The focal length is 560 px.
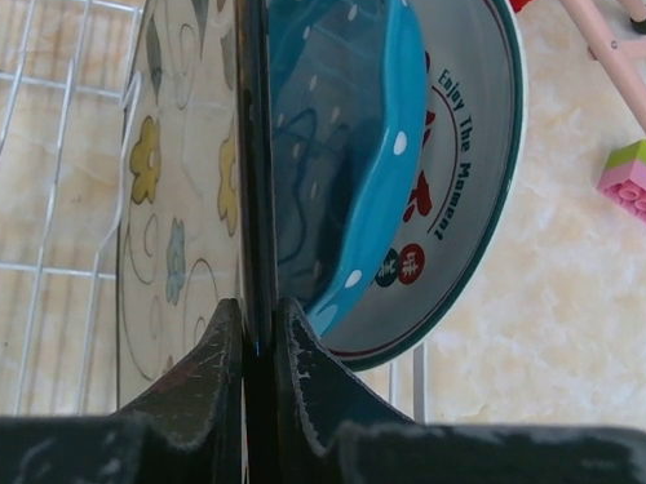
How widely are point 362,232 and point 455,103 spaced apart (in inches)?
2.71

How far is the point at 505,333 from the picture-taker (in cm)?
40.7

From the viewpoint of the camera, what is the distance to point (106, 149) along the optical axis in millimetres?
342

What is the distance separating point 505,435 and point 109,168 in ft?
1.126

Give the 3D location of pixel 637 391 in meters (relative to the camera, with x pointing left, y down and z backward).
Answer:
(-0.233, 0.111, -0.433)

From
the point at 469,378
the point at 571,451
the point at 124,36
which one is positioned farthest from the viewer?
the point at 469,378

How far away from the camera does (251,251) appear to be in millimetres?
117

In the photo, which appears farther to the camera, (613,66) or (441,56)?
(613,66)

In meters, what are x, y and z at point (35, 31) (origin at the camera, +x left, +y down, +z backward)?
(0.185, -0.136, -0.342)

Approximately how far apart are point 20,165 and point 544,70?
0.405 m

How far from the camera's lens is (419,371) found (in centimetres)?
37.9

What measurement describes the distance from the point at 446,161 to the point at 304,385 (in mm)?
149

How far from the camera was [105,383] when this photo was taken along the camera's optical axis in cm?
31.5

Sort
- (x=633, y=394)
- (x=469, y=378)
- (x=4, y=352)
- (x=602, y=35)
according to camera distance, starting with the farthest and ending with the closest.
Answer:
1. (x=633, y=394)
2. (x=469, y=378)
3. (x=602, y=35)
4. (x=4, y=352)

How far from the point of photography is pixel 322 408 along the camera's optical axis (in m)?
0.079

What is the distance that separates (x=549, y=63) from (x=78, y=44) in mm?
368

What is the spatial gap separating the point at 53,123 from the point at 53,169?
3.1cm

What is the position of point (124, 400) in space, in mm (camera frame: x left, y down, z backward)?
(113, 90, -309)

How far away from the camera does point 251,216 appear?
0.382 ft

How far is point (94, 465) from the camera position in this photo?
31 millimetres

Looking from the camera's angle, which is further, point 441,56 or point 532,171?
point 532,171

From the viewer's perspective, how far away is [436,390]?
38.1 cm

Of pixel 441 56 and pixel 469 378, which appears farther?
pixel 469 378
